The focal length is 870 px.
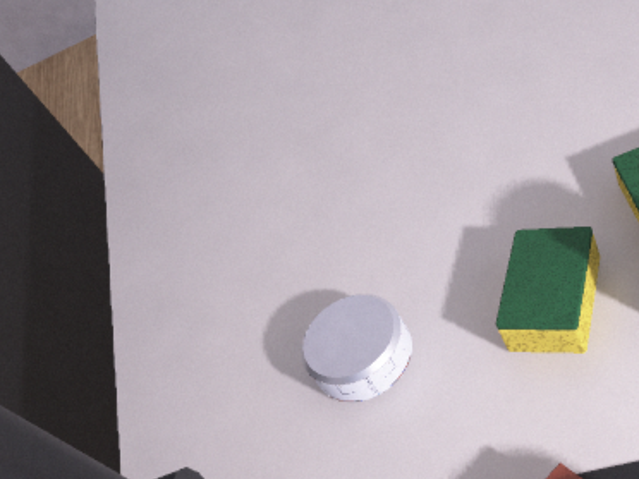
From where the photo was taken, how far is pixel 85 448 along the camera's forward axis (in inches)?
46.21

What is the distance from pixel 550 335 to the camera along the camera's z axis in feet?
1.991

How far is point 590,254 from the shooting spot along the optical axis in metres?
0.632

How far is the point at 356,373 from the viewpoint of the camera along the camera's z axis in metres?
0.646

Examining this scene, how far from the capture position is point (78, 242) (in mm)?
1484

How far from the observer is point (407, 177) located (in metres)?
0.815

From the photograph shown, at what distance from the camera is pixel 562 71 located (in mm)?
819

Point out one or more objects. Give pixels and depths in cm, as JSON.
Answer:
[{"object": "sponge", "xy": [550, 291], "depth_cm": 61.7}, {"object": "can", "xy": [356, 347], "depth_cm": 66.2}]

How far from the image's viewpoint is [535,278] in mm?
629
